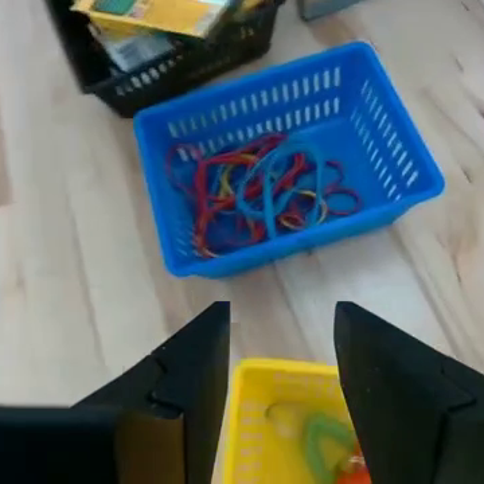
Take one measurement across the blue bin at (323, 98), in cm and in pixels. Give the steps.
Actual size ≈ 15.1 cm
Edges: (152, 202), (410, 120)
Size in the image = √((410 - 152)² + (202 - 120)²) = 271 px
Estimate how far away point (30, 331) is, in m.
0.29
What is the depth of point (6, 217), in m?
0.32
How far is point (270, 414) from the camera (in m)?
0.24
